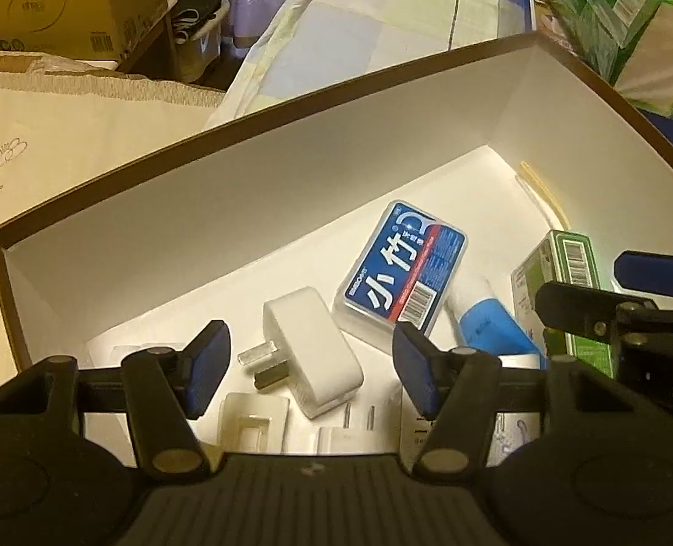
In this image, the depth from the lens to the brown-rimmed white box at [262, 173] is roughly 21.3 centimetres.
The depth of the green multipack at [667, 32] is 21.6 centimetres.
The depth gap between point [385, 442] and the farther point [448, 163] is 11.0 centimetres.
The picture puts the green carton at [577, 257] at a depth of 24.4 centimetres.
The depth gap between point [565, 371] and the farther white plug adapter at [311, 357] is 11.7 centimetres.
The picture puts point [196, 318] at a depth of 25.5 centimetres.
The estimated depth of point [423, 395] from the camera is 11.5 centimetres.
